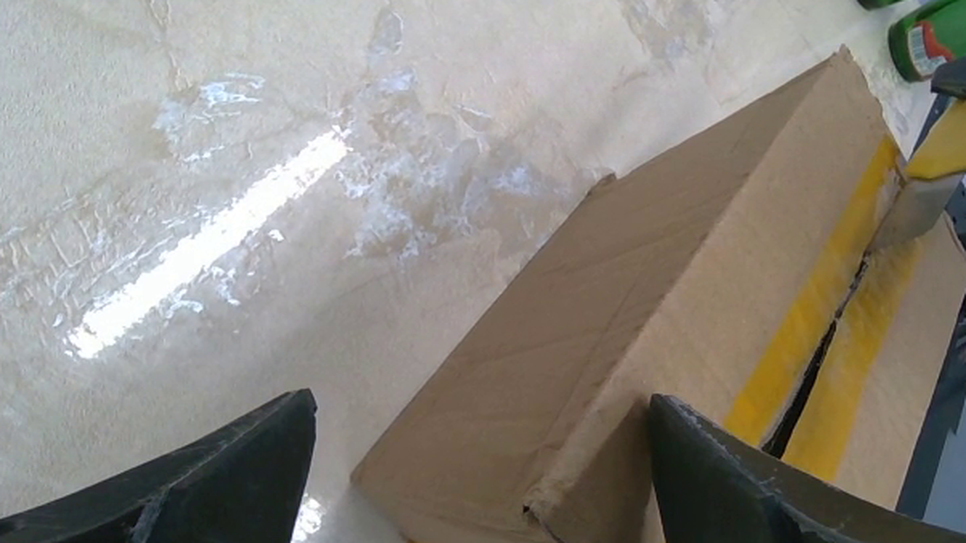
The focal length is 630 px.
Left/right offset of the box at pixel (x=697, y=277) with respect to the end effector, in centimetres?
For the box at pixel (x=697, y=277): 5.8 centimetres to the right.
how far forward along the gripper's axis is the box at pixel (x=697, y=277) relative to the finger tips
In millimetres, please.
36 millimetres along the approach axis.
